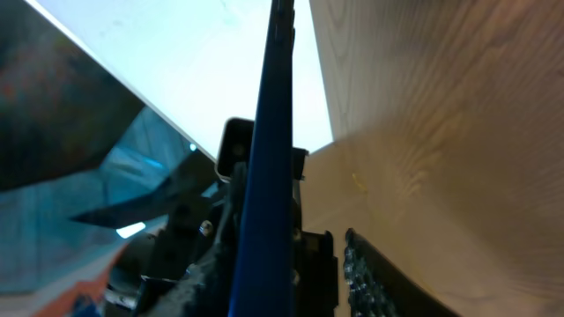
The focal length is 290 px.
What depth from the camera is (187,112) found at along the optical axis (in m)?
0.607

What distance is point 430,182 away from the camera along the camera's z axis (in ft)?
1.391

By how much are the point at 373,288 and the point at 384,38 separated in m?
0.335

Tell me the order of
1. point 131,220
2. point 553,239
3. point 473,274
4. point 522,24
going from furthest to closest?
point 131,220
point 473,274
point 553,239
point 522,24

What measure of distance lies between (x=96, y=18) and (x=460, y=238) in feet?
2.006

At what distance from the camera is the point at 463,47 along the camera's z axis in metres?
0.231

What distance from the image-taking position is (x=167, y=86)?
53.2 cm

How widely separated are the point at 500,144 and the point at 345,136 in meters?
0.547

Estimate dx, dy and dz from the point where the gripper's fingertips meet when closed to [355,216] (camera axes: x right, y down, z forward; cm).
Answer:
(25.4, 16.2, 85.5)

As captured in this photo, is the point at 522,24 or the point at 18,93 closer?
the point at 522,24

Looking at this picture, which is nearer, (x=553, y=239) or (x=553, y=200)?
(x=553, y=200)

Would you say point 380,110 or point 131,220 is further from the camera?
point 131,220

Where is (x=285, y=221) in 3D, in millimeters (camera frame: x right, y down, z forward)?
(1, 16, 73)

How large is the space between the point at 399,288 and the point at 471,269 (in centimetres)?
48.8

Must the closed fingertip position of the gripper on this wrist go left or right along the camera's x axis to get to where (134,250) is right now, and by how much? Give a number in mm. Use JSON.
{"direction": "left", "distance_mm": 108}

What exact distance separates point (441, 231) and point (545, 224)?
0.791 ft

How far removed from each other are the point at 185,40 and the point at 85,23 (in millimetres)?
137

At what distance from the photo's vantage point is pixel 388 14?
0.307 meters

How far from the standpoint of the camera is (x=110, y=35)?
41.8 cm

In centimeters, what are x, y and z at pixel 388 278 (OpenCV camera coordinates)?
(2.6, 2.9, 6.7)

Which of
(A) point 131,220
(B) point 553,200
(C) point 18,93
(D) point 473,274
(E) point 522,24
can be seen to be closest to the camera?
(E) point 522,24

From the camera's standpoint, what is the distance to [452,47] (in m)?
0.244

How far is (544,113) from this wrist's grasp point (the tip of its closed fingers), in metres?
0.217

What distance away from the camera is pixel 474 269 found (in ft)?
1.413

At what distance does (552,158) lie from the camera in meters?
0.206

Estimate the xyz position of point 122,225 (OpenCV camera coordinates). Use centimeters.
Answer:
(-54.1, 23.8, 98.2)

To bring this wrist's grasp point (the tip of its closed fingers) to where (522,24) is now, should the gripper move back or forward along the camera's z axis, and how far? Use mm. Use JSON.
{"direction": "forward", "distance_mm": 83}
